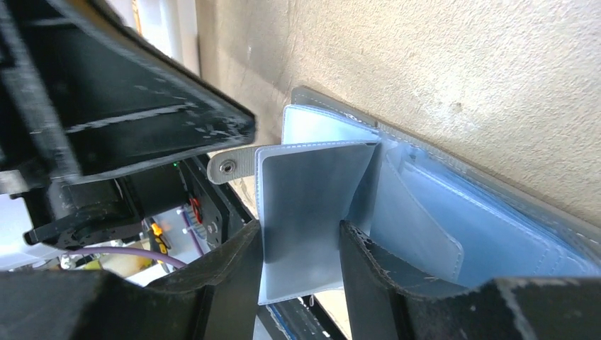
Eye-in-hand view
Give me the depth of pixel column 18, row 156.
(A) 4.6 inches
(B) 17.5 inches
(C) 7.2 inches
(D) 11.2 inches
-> A
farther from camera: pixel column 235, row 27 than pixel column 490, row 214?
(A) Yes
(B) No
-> A
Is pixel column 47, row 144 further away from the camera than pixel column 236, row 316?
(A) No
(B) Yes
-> B
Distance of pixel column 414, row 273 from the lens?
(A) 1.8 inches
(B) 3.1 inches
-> B
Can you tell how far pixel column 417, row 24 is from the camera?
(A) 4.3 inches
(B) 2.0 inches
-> A
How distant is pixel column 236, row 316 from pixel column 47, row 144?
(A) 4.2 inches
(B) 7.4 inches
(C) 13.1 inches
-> A
